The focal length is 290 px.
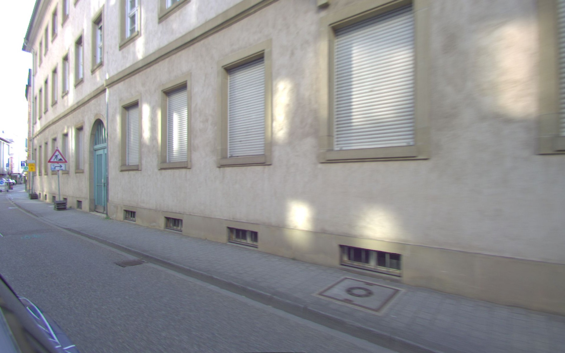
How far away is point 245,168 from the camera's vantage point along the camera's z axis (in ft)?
20.1

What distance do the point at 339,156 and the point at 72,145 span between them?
51.1 ft

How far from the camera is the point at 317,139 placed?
4974 millimetres

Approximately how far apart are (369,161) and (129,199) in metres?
8.42

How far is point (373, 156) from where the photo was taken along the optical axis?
4.32 meters

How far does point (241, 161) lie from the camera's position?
6155mm

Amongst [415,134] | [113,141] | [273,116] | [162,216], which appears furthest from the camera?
[113,141]

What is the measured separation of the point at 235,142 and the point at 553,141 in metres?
5.20

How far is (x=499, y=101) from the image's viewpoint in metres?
3.42

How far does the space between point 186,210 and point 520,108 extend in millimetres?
6834

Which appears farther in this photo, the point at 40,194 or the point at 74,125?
the point at 40,194

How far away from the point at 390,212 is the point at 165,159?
656cm

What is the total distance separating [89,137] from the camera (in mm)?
13055

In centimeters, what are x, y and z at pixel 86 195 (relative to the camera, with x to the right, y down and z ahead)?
(-864, 88, 1327)

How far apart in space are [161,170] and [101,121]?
6.25 meters

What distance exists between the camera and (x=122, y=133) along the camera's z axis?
1030 cm

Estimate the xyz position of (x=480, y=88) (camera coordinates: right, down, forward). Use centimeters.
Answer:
(242, -100, 351)

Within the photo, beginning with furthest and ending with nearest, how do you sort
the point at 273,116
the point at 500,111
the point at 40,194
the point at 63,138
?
the point at 40,194 > the point at 63,138 > the point at 273,116 > the point at 500,111

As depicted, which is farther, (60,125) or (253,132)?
(60,125)

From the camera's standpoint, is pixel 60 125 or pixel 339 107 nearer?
pixel 339 107

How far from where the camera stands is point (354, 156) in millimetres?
4515

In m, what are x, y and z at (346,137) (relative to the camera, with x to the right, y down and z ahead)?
(1.13, -0.60, 4.84)

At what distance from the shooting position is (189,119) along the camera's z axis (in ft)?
24.5
